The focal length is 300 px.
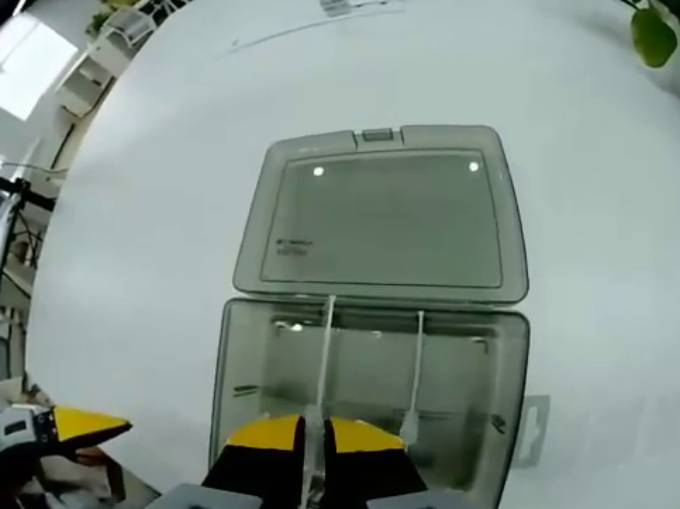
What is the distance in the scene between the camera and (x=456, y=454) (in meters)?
0.138

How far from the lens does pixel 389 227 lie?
0.172 meters

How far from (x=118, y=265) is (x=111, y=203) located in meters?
0.118

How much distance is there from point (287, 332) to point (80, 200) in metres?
0.493

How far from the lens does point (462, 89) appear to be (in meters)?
0.220

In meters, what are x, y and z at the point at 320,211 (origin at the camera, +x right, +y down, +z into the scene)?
(-0.012, -0.027, 0.188)

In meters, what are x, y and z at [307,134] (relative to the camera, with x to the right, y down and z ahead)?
(-0.027, -0.107, 0.247)

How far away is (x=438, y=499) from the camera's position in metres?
0.049

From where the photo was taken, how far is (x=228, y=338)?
157mm

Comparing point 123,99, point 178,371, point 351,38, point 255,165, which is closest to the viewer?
point 178,371

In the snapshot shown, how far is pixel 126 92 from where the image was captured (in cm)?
48.2

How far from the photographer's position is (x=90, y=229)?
330 millimetres

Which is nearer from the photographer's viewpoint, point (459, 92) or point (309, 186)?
point (309, 186)

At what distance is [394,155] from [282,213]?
8.5 centimetres

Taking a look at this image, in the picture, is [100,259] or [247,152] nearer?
[247,152]

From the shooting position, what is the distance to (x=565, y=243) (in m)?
0.160

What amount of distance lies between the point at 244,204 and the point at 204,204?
1.91 inches
